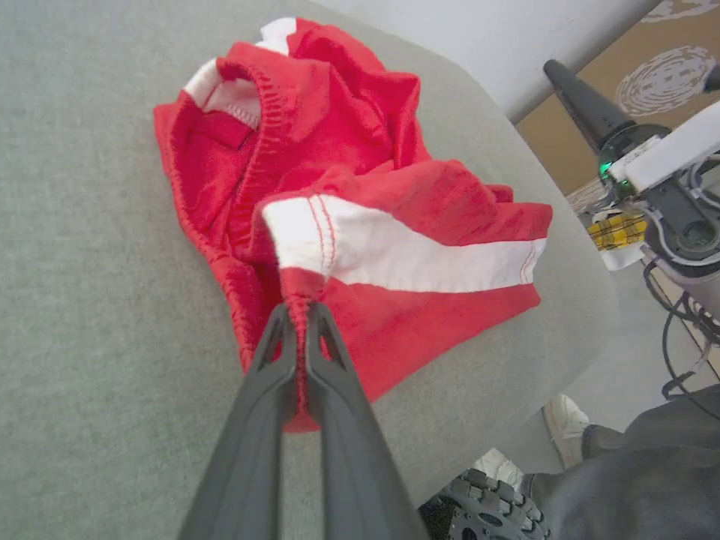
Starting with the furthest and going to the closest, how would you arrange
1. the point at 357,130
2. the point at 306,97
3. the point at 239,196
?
the point at 357,130 > the point at 306,97 > the point at 239,196

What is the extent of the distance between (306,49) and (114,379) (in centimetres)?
21.7

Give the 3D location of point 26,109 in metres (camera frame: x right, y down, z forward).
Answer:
(-0.151, -0.074, 0.146)

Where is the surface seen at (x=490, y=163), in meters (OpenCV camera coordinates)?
(0.154, -0.126, 0.462)

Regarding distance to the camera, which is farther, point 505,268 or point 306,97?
point 505,268

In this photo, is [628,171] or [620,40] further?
[620,40]

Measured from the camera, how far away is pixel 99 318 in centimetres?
13.6

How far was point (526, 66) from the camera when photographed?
876 millimetres

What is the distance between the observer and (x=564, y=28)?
80.1 cm

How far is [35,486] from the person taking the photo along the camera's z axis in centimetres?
10.8

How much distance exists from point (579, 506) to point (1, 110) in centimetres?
69.7

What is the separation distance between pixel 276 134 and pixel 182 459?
0.480ft

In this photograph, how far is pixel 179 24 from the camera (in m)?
0.242

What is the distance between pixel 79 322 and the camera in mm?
131

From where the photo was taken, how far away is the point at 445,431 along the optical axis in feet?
0.796

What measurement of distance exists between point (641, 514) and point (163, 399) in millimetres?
569

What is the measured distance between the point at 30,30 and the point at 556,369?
44.1cm

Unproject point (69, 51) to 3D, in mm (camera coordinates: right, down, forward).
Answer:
(-155, -118, 174)

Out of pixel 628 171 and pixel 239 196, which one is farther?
pixel 628 171

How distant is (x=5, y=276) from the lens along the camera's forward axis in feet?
0.393

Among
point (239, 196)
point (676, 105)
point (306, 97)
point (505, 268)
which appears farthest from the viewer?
point (676, 105)

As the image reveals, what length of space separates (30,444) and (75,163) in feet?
0.380

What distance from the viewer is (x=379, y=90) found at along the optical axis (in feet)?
0.809
